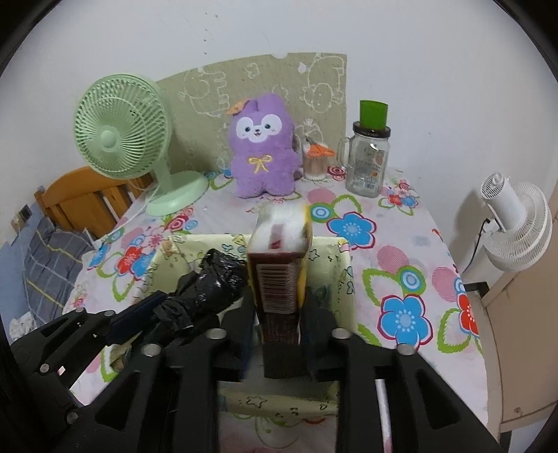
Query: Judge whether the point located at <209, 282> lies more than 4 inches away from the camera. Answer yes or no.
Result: Yes
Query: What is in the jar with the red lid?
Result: The jar's lid is green, not red.
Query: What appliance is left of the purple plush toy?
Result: Fan
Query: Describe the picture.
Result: A black robotic gripper reaches over an open box holding a black plastic bag and a package, on a flowery tablecloth with a green fan, a purple plush toy and a green-lidded jar behind it.
